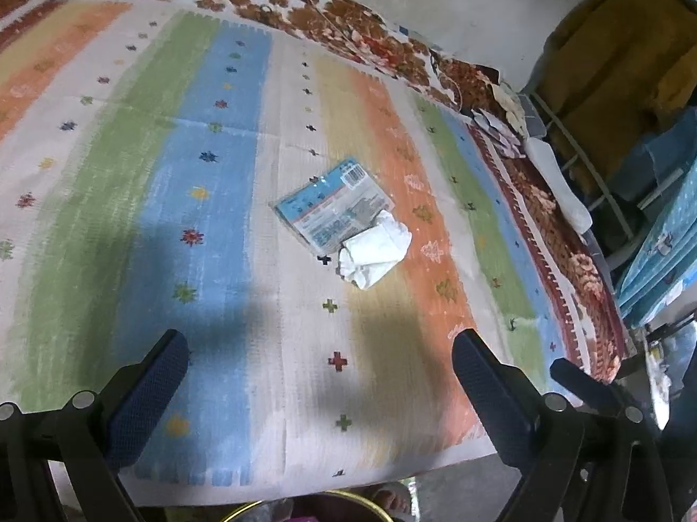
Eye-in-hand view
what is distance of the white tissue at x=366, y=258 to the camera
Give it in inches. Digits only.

14.9

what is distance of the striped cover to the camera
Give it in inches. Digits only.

11.0

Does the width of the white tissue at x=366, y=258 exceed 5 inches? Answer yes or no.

no

